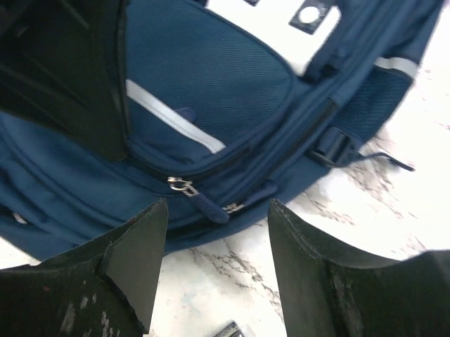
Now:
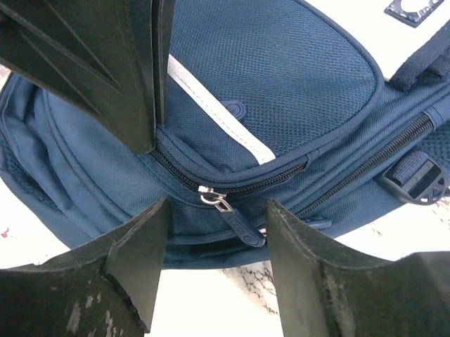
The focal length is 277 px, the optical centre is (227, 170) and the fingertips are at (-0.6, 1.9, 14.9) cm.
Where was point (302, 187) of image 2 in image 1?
[250, 167]
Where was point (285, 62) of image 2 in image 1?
[219, 72]
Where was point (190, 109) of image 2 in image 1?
[149, 119]
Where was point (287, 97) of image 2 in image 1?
[225, 100]
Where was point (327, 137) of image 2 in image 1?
[261, 125]
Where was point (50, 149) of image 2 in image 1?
[14, 174]
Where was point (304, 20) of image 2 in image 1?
[228, 36]
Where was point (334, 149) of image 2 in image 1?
[268, 134]
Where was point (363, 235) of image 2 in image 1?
[305, 203]
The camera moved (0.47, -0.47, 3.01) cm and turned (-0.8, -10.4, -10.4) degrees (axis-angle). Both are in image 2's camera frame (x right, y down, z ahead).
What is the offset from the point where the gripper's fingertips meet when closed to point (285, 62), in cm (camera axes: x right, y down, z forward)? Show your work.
Match in image 1: (219, 72)
Lens distortion: small
Without the rotation = (219, 72) rotated by (0.8, 10.4, 10.4) degrees = (288, 71)
Parallax in y = 71 - 62 = 9 px, too small to triangulate
Depth ≈ 16.2 cm
Right of the camera = (x - centre x) * depth / focal length = (285 - 227) * 16.2 / 277 = 3.4 cm
Down from the camera = (y - centre y) * depth / focal length = (62 - 170) * 16.2 / 277 = -6.3 cm
Offset = (right, down, depth) - fingertips = (3.4, -6.3, 16.2) - (-0.6, 1.9, 14.9) = (4.0, -8.2, 1.3) cm
Between the fingers? no
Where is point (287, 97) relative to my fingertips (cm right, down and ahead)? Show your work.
Match in image 1: (225, 100)
Lens distortion: small
Without the rotation = (225, 100) rotated by (0.8, 10.4, 10.4) degrees = (289, 100)
Parallax in y = 100 - 97 = 3 px, too small to triangulate
Depth ≈ 15.3 cm
Right of the camera = (x - centre x) * depth / focal length = (287 - 227) * 15.3 / 277 = 3.3 cm
Down from the camera = (y - centre y) * depth / focal length = (97 - 170) * 15.3 / 277 = -4.0 cm
Offset = (right, down, depth) - fingertips = (3.3, -4.0, 15.3) - (-0.6, 1.9, 14.9) = (3.9, -5.9, 0.4) cm
Between the fingers? no
